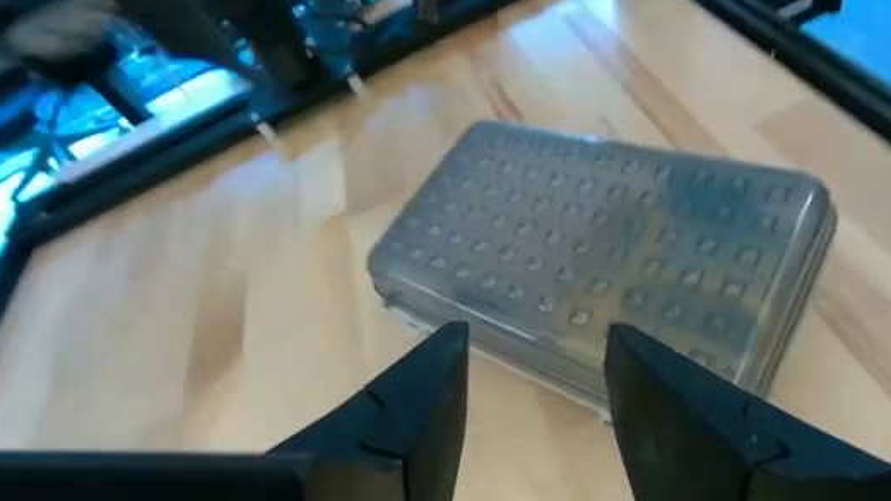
| the grey perforated plastic lid at (x=561, y=235) side relative to gripper (left/right) | right |
| the grey perforated plastic lid at (x=561, y=235) ahead of fingertips along the tool axis | 0.141 m |
